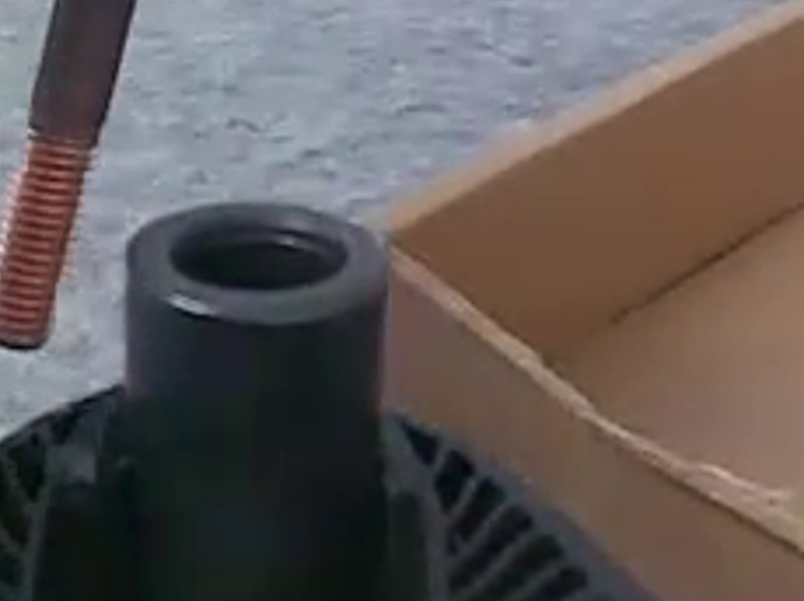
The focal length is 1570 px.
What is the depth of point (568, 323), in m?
0.253
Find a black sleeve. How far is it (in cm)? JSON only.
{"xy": [256, 330], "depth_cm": 10.3}
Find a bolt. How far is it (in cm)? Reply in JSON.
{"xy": [57, 162], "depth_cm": 18.8}
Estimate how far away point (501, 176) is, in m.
0.232
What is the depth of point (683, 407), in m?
0.244
